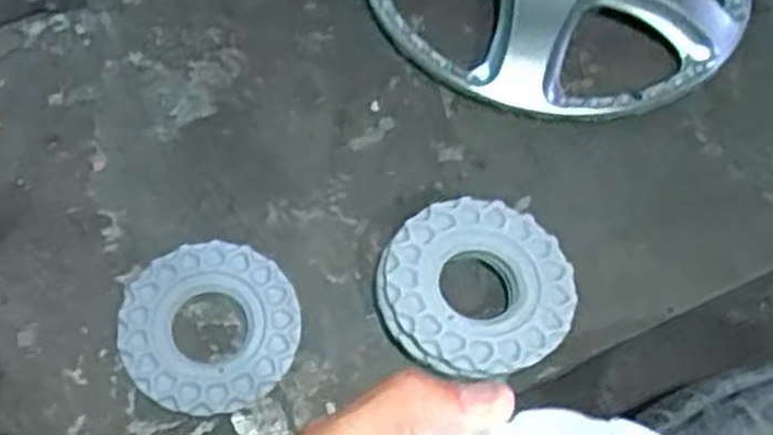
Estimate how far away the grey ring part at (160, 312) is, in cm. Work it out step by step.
Endpoints: (117, 328), (302, 328)
True size ≈ 17.2 cm
Size in the image = 302 - 117 = 185 px
Focal length ≈ 880 px
Depth = focal length * true size / size in the image = 880 * 17.2 / 185 = 81.8 cm
